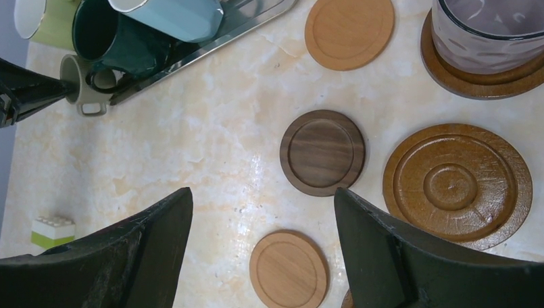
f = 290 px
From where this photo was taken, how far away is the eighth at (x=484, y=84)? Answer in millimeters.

Approximately 242 mm

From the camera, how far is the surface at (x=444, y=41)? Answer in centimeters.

Approximately 21.1 cm

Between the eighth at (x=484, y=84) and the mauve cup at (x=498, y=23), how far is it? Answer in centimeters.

Approximately 5.0 cm

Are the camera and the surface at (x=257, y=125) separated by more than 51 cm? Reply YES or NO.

NO

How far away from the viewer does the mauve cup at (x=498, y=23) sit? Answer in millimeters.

Approximately 238 mm

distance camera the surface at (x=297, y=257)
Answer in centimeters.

Approximately 30.9 cm

